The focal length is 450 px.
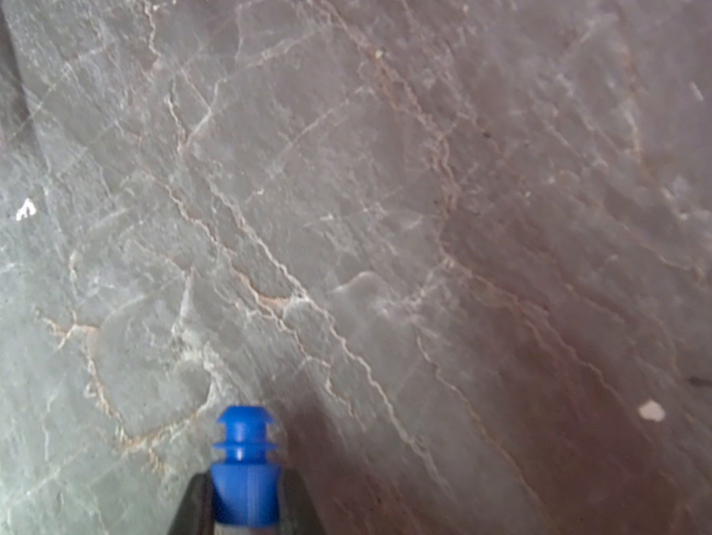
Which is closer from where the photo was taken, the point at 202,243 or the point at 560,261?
the point at 202,243

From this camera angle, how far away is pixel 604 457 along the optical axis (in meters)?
0.149

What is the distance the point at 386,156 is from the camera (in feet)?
0.458

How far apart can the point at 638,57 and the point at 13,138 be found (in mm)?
198

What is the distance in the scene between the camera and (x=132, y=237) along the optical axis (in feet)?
0.363

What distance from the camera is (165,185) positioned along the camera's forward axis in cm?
11.6

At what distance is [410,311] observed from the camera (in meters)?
0.136

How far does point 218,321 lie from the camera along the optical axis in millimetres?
116

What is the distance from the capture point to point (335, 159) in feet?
0.440

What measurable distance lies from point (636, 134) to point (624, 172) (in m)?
0.014

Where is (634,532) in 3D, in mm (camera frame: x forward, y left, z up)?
(149, -72, -67)

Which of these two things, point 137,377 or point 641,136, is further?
point 641,136

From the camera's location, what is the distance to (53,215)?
104 mm

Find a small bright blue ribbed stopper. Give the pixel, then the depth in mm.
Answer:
[242,438], 90 mm

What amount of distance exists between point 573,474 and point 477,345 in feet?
0.134

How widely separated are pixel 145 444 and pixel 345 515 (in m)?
0.054

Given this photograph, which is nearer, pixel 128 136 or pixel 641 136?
pixel 128 136

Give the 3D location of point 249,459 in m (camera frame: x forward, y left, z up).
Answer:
(0.089, 0.022, -0.036)
